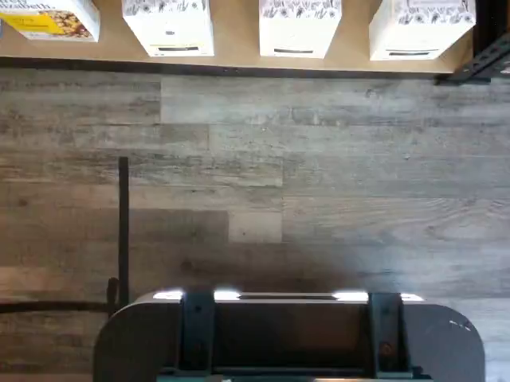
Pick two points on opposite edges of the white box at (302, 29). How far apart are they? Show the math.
Physical size ≈ 11.9 cm
Edges: (260, 29), (335, 29)
Apparent size = 335 − 260 = 75 px
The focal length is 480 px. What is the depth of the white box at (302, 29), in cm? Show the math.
Distance = focal length × physical size / apparent size = 480 × 11.9 / 75 = 76.2 cm
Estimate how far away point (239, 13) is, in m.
0.903
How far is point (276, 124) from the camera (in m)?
0.967
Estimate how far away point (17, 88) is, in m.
0.967
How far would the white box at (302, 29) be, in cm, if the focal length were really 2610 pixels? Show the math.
Distance = focal length × physical size / apparent size = 2610 × 11.9 / 75 = 414.1 cm
